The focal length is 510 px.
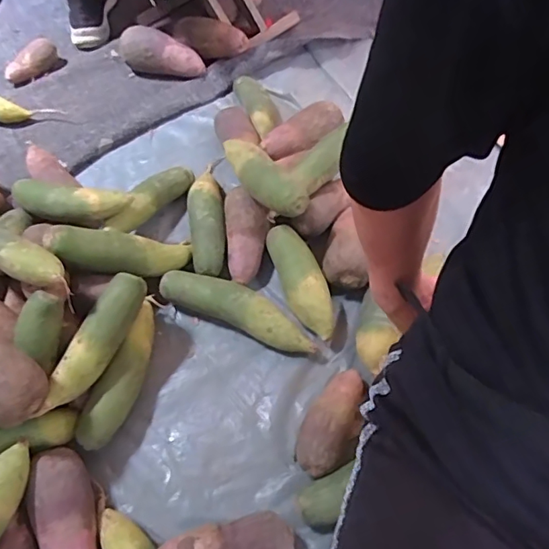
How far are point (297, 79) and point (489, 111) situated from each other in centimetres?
90.9

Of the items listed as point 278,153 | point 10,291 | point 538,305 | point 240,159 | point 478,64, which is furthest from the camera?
point 278,153

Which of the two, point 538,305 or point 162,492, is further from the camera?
point 162,492

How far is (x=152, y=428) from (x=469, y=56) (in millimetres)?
621

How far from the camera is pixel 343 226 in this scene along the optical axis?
801 millimetres

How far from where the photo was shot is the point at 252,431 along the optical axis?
68.9 centimetres

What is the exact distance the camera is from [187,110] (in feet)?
3.353

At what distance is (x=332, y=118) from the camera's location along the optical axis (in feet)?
3.009

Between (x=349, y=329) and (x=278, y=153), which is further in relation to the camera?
(x=278, y=153)

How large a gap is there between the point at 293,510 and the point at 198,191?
0.503 m

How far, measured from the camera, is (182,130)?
0.997 metres

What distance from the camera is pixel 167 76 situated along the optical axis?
1.050 metres

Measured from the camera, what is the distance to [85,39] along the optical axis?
1091 millimetres

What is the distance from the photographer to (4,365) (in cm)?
56.5

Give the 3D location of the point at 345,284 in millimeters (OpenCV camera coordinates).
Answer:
(101, 17, 771)

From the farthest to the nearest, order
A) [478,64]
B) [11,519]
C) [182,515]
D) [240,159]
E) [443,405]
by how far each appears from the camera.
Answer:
[240,159] → [182,515] → [11,519] → [443,405] → [478,64]

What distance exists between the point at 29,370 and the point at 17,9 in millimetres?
981

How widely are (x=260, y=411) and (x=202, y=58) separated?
71.5cm

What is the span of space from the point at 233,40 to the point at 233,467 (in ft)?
2.561

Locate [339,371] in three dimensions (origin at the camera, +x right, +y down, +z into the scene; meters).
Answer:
(0.091, 0.141, 0.741)

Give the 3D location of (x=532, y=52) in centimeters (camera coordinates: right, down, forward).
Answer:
(8.4, -7.2, 18.1)

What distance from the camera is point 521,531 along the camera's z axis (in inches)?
12.30
